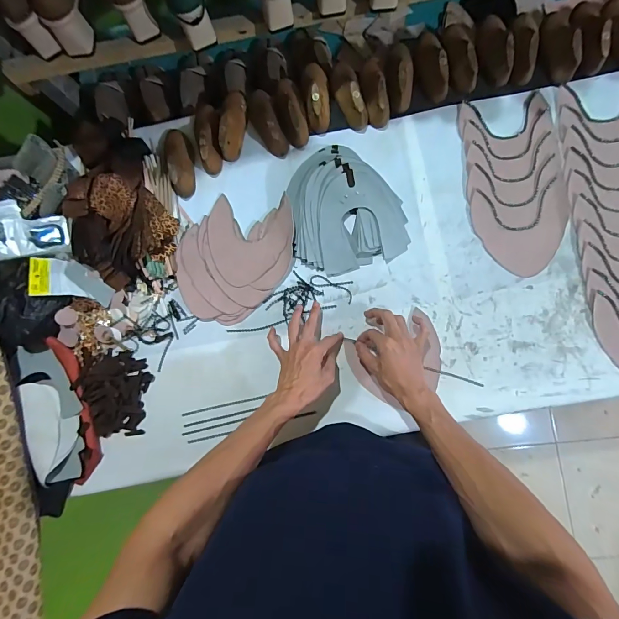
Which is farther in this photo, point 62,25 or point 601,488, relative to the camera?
point 601,488

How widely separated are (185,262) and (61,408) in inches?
13.94

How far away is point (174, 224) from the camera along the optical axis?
25.64 inches

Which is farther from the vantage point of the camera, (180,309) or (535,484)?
(535,484)

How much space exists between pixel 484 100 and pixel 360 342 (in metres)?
0.52

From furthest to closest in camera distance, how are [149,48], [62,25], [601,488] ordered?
[601,488]
[149,48]
[62,25]

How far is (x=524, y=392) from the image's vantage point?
59.7 cm

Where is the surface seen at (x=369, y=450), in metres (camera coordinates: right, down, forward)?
(0.081, 0.188, 0.463)

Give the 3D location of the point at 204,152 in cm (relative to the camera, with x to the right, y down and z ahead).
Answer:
(-19.6, -29.5, 65.0)

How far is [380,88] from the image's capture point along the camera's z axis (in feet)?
2.02

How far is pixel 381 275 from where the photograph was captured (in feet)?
2.11

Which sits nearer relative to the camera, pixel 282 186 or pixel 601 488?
pixel 282 186

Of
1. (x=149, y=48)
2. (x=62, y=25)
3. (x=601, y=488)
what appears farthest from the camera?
(x=601, y=488)

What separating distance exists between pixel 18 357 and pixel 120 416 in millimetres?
239

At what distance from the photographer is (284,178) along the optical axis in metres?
0.68

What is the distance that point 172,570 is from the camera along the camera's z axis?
0.949 ft

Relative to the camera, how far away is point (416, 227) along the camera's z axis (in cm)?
64.8

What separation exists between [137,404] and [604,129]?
3.277 ft

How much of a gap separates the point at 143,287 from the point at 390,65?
62.4cm

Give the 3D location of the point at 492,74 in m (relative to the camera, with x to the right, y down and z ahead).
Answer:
(0.337, -0.432, 0.638)

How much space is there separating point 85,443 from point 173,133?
2.019ft

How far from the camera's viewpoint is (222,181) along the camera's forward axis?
2.274 feet

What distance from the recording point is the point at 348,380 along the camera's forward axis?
0.63 metres
